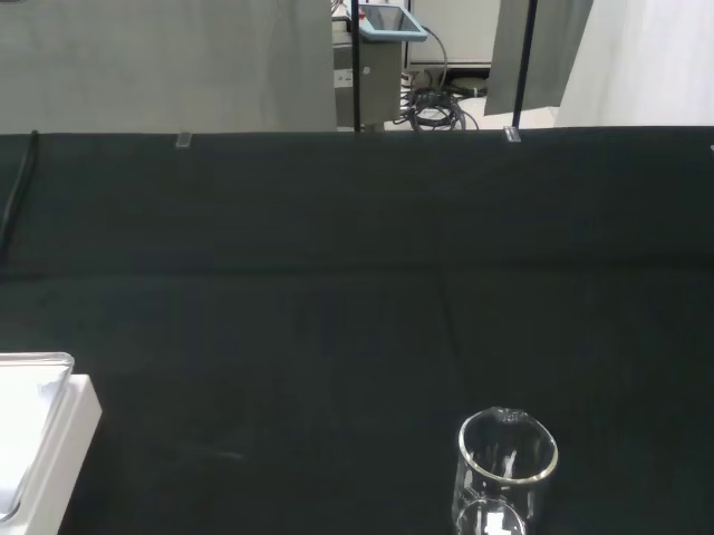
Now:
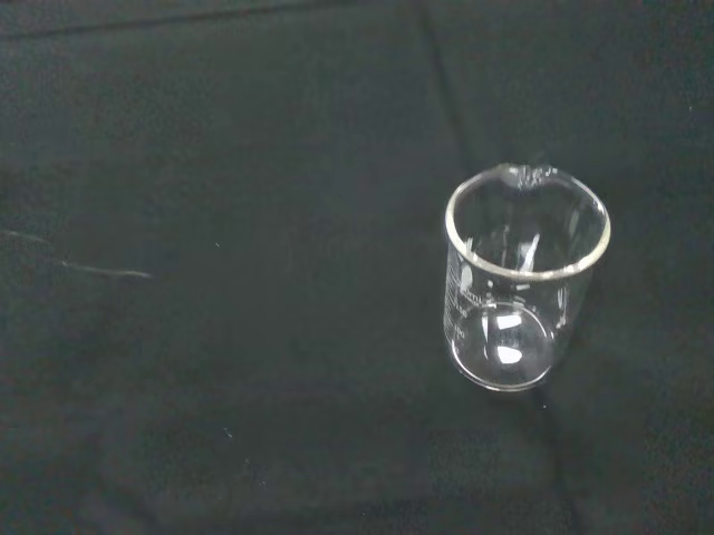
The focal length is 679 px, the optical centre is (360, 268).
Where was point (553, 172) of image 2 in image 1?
[525, 414]
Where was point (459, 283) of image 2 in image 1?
[464, 481]
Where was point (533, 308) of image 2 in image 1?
[512, 504]
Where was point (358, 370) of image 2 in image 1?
out of view
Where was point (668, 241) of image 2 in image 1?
[605, 463]
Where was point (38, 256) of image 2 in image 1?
[163, 437]
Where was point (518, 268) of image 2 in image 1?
[502, 474]
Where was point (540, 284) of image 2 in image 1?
[516, 487]
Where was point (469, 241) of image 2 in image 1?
[471, 453]
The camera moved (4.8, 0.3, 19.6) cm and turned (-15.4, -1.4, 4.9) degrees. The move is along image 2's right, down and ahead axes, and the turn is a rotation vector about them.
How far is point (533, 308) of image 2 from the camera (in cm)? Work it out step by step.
In image 1: (512, 504)
Lens distortion: small
Corrected for the turn = (512, 504) rotated by (15.4, 1.4, -4.9) degrees = (532, 300)
Shift in y = 300 - 308 = -8 px, too small to triangulate
Estimated depth ≈ 30.6 cm
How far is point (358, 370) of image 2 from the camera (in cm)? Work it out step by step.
In image 1: out of view, so can't triangulate
Estimated depth ≈ 36.3 cm
